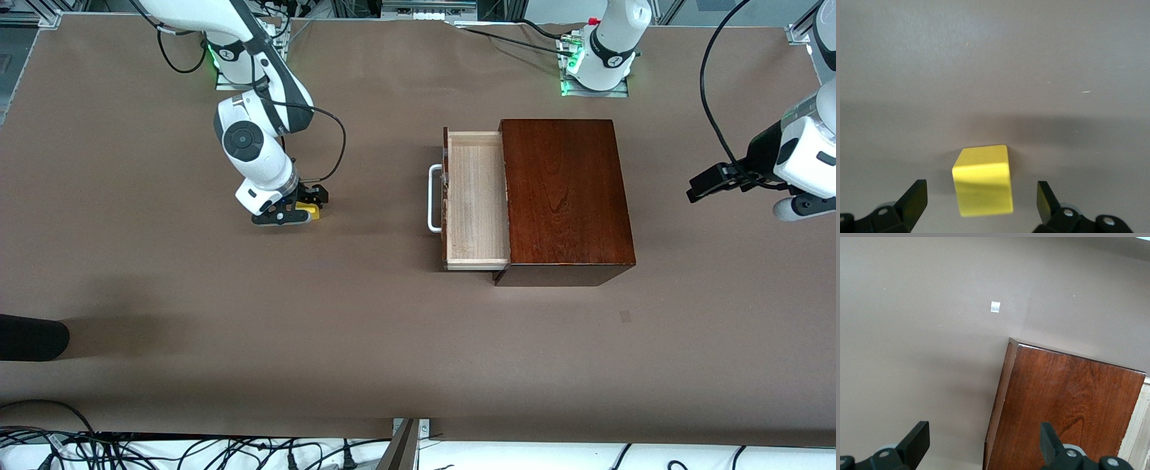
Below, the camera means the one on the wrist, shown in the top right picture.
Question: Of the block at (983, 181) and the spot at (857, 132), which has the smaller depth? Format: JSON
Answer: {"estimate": "block at (983, 181)"}

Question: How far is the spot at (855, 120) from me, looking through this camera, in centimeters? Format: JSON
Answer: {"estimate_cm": 20.4}

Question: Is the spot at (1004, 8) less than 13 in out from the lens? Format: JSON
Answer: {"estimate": true}

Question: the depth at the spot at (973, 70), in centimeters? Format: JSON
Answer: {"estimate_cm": 19.2}

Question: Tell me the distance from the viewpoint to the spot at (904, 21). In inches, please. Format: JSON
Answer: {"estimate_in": 7.3}

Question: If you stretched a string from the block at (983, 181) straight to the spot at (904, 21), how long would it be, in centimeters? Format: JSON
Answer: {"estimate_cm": 17.1}

